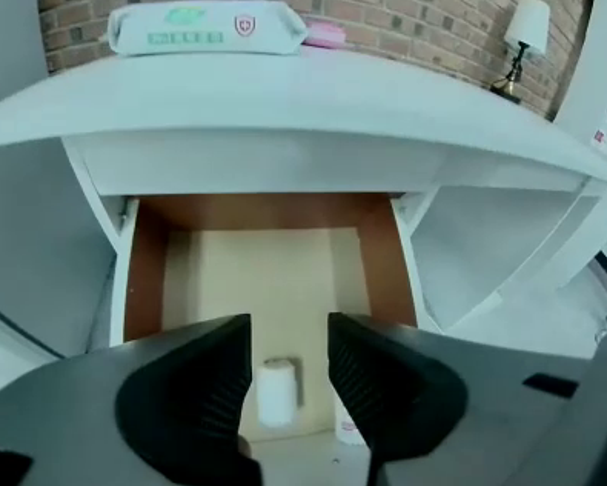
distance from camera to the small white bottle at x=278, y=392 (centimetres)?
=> The estimated depth of the small white bottle at x=278, y=392 from the camera is 22.7 centimeters.
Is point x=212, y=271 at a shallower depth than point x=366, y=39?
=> Yes.
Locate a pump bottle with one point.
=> I can't see the pump bottle here.
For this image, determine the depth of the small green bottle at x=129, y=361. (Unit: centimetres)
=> I don't see the small green bottle anywhere in the frame.
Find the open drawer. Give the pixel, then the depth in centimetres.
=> x=258, y=259, 30.2 centimeters
